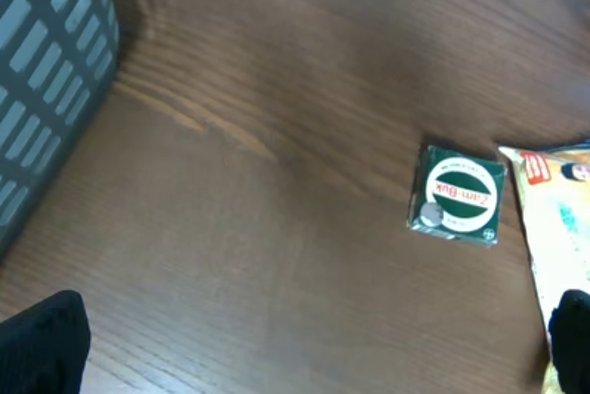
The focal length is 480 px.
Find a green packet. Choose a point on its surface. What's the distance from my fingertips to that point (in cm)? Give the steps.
Where the fingertips would meet: pixel (311, 319), depth ~ 9.5 cm
Green packet: pixel (457, 179), depth ~ 35.9 cm
Forward = object depth - fingertip depth = 35.9 - 9.5 = 26.4 cm
Right of the fingertips ~ 10.7 cm
Down from the fingertips ~ -1.1 cm
Straight-line distance = sqrt(forward**2 + right**2 + down**2) = sqrt(26.4**2 + 10.7**2 + (-1.1)**2) = 28.5 cm
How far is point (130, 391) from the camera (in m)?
0.32
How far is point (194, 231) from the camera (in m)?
0.35
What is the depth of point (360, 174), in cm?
38.1
